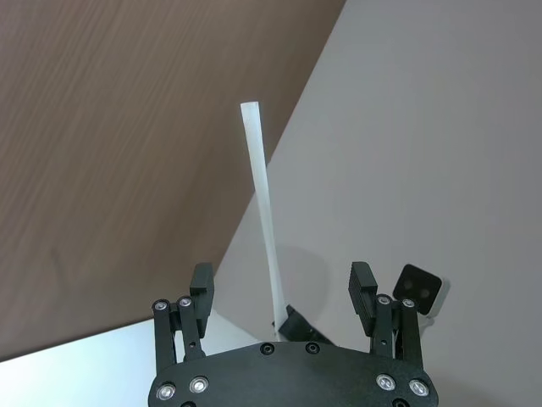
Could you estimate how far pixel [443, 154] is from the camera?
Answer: 72.3 cm
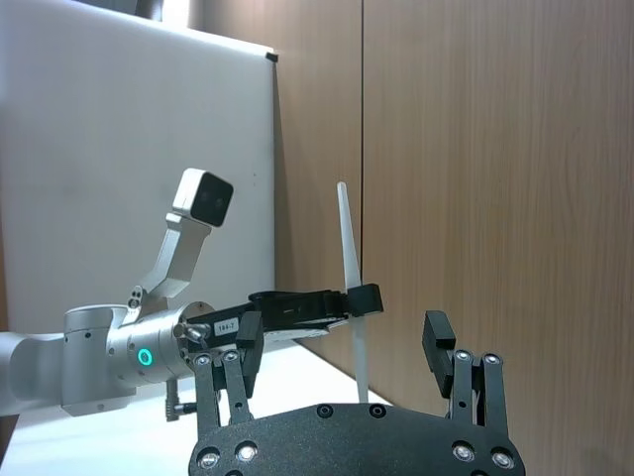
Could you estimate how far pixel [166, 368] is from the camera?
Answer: 29.0 cm
